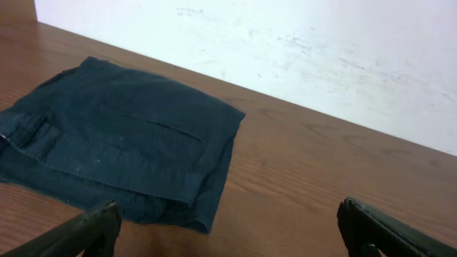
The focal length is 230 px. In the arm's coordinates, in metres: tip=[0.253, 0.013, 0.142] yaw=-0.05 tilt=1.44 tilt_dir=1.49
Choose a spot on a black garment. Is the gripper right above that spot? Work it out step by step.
Black garment: pixel (118, 135)
Where the gripper would land: below the picture
Offset right in the picture ≈ -0.102 m
Offset up in the picture ≈ 0.159 m
Picture right, in the arm's axes = (cos(yaw), sin(yaw)) = (cos(-0.05), sin(-0.05)) = (0.999, -0.050)
Picture up, in the arm's axes = (-sin(yaw), cos(yaw)) = (0.050, 0.999)
Move = offset right * picture right + offset up * picture up = -0.102 * (0.999, -0.050) + 0.159 * (0.050, 0.999) = (-0.094, 0.164) m
New position = tip + move = (0.253, 0.013) + (-0.094, 0.164) = (0.159, 0.177) m
Distance to move = sqrt((-0.094)^2 + 0.164^2) = 0.189 m
Lined up (within 0.02 m)? 0.189 >= 0.02, so no
